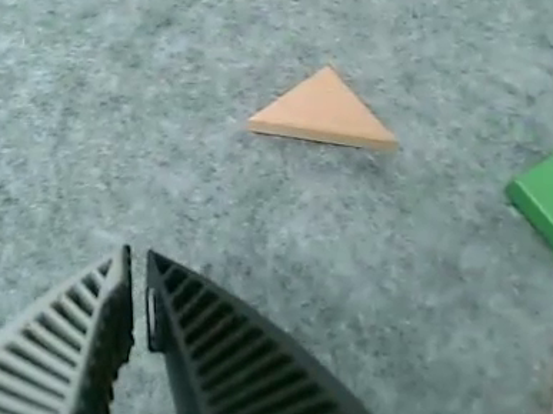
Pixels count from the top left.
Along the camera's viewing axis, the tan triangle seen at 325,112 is 197 mm out.
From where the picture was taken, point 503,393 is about 175 mm away.
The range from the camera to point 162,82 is 193 mm.
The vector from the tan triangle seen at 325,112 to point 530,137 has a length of 62 mm.
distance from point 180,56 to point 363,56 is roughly 58 mm
